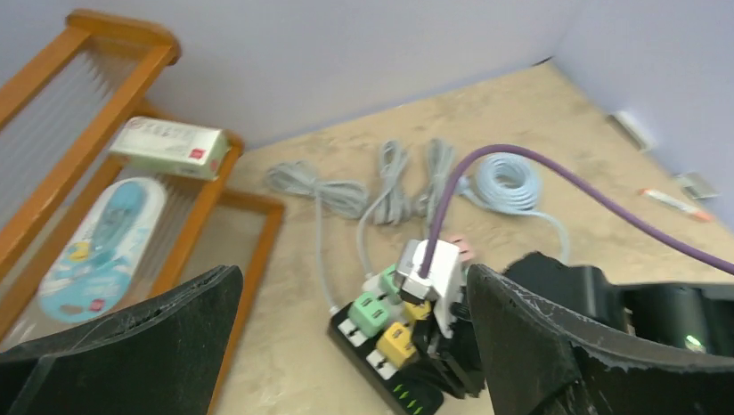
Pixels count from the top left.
Q1. How far off is the white box at pixel 171,148 from whoever took this picture in inches?
A1. 17.0 in.

Q2. Let me know the depth of the blue pack at pixel 104,241. Answer in inches.
A2. 15.4 in.

Q3. Camera distance of point 85,73 in inches?
A3. 15.9 in.

Q4. Which is further off, point 505,26 or point 126,167?
A4. Point 505,26.

Q5. Taking point 183,9 as the closer one, how much farther is point 584,180 in inches?
A5. 10.9 in.

